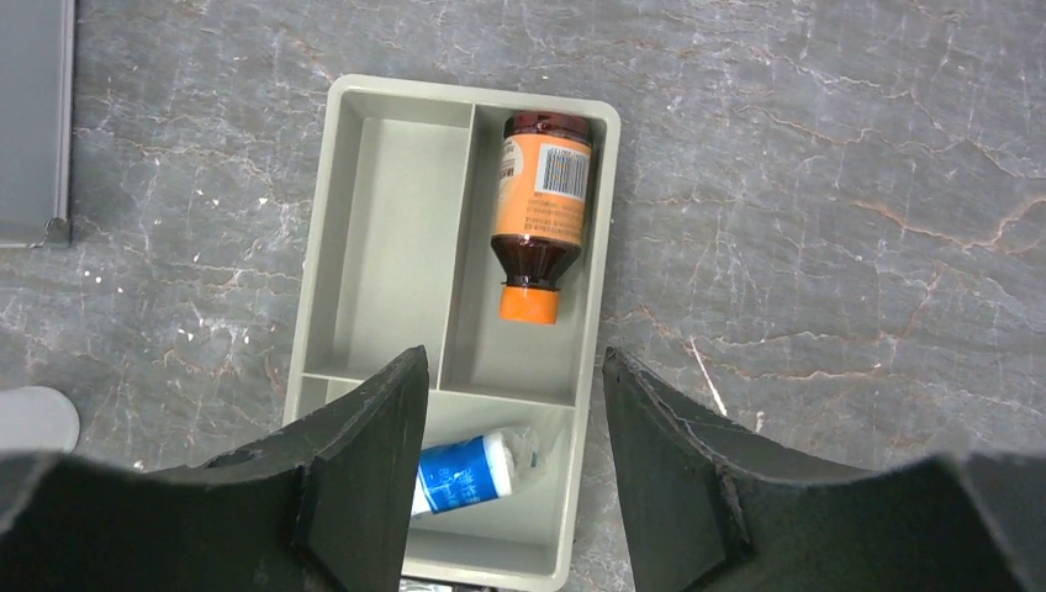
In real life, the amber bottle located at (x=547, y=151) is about 3.9 inches long.
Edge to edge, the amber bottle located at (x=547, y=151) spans 1.6 inches.
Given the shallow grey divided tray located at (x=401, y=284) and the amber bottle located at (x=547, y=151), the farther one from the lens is the shallow grey divided tray.
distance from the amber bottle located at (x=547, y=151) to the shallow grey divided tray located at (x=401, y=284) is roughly 4.2 inches
